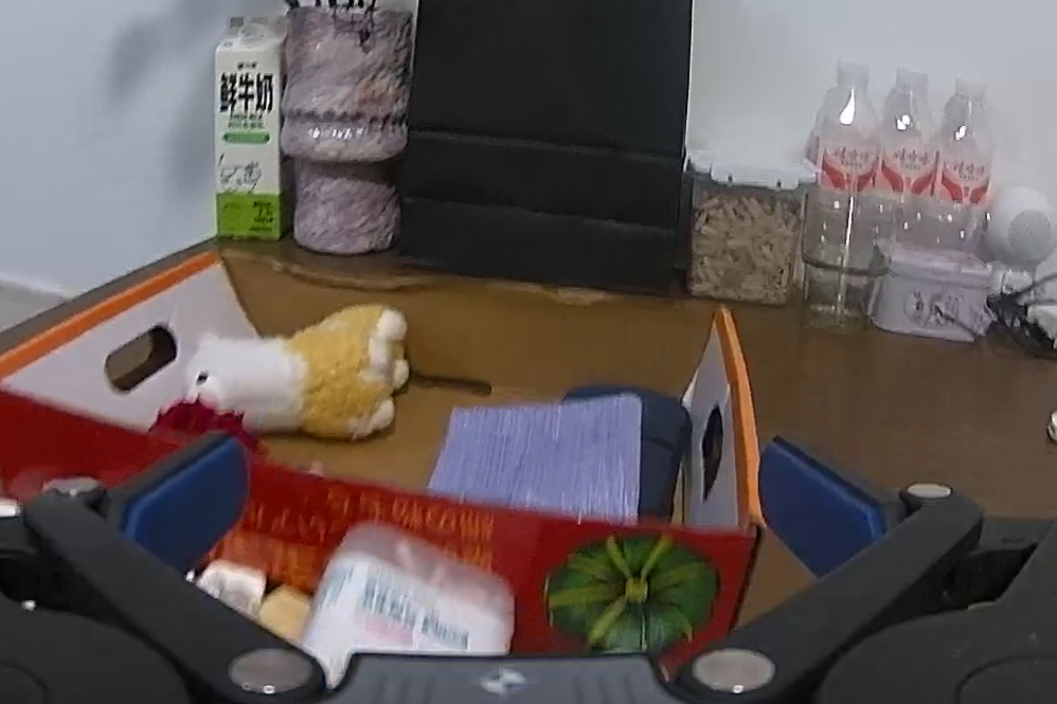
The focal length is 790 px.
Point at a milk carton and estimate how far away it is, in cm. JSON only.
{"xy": [253, 193], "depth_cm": 79.7}
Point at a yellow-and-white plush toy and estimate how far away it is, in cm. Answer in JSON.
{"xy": [330, 379], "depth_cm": 39.3}
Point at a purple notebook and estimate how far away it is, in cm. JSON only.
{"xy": [571, 456], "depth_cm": 35.2}
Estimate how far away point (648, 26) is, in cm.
64.1
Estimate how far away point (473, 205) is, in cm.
72.1
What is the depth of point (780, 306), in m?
0.678
